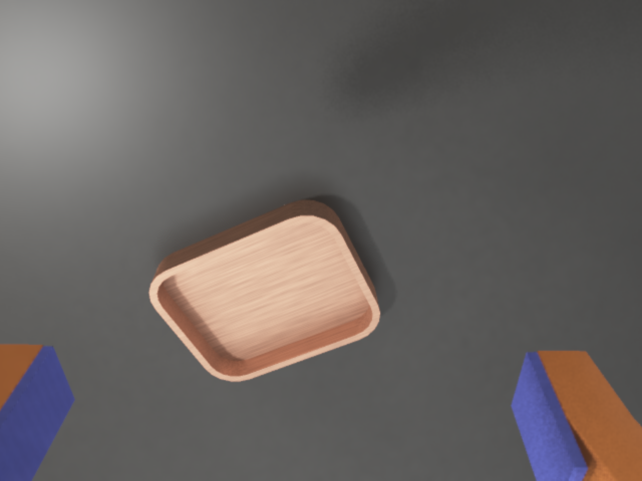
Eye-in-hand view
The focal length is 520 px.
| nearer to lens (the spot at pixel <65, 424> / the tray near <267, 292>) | The tray near <267, 292> |
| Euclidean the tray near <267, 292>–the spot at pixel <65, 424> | 5.9 inches |
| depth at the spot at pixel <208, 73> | 7.5 inches |
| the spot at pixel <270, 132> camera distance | 8.0 inches |
